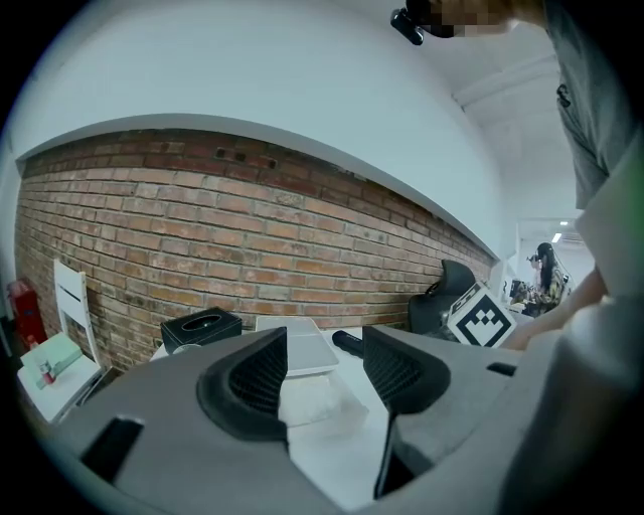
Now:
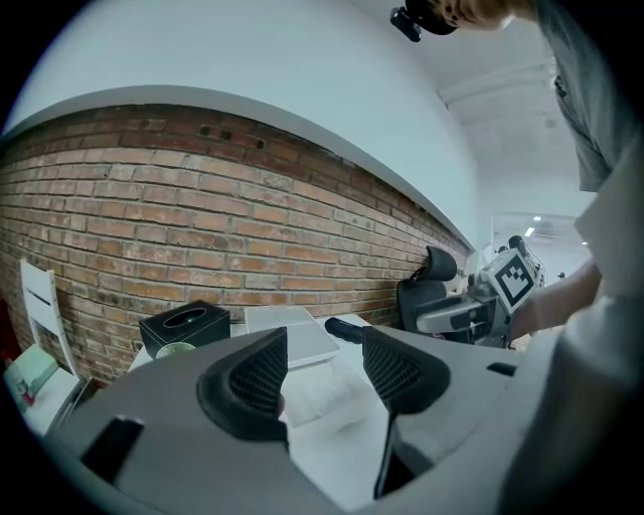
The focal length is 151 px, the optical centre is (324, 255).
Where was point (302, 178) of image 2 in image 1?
[313, 195]
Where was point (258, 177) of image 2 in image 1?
[270, 196]
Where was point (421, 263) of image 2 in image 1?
[439, 275]
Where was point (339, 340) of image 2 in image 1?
[344, 353]
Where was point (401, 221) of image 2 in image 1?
[417, 233]
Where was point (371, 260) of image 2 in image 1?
[384, 273]
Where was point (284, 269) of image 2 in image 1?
[295, 281]
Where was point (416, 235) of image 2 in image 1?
[433, 247]
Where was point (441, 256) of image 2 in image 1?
[457, 270]
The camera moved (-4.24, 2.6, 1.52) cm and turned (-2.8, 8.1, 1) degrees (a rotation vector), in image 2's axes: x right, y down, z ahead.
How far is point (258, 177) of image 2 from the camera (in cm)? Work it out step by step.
In image 1: (270, 196)
Lens distortion: too large to triangulate
Depth by eye: about 43.6 cm
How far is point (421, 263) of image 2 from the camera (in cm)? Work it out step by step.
In image 1: (439, 275)
Lens distortion: too large to triangulate
Depth by eye: about 102.1 cm
